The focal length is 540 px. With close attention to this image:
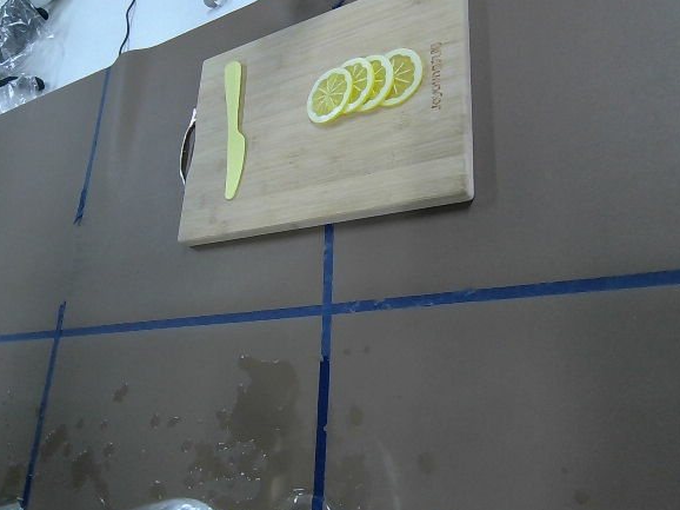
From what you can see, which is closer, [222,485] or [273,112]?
[222,485]

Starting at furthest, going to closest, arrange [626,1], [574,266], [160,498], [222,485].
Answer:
[160,498] > [222,485] > [626,1] > [574,266]

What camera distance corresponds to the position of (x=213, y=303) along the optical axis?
570 millimetres

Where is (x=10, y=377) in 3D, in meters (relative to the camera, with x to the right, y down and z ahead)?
(-0.433, 0.161, 0.719)

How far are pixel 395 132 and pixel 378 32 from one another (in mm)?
120

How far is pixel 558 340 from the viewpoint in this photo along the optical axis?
38.9cm

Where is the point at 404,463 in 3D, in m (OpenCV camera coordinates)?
(0.050, 0.161, 0.420)

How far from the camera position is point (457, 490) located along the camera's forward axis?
39.5 centimetres

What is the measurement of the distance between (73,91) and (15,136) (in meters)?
0.146

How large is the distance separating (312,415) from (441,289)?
0.157m

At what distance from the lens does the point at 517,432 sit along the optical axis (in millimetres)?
386

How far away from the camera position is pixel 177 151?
0.674m

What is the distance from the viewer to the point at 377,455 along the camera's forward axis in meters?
0.433

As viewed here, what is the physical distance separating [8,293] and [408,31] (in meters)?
0.653

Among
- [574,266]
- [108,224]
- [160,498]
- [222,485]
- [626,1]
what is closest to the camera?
[574,266]

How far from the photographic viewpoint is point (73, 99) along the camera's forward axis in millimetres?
842

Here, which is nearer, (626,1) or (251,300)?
(626,1)

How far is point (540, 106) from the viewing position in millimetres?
447

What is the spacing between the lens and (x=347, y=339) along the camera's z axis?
1.564 feet

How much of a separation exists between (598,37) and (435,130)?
148 mm

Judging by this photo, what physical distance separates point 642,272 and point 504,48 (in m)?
0.232

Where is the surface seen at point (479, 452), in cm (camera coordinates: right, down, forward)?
(10.1, 14.4, 39.5)

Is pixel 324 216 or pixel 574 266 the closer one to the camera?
pixel 574 266
